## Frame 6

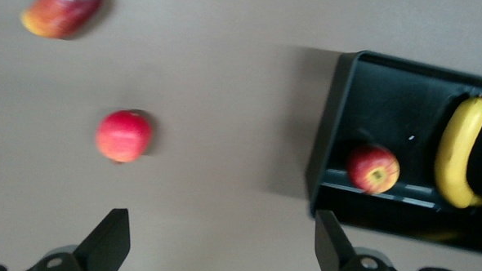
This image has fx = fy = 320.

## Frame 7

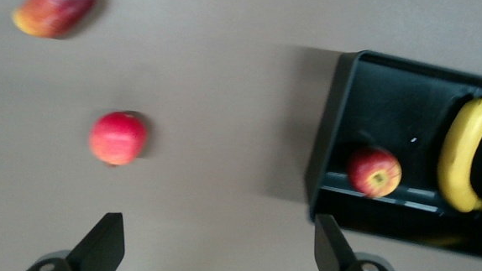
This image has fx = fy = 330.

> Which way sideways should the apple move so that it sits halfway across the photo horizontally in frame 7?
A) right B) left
B)
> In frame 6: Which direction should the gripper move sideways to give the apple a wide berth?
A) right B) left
B)
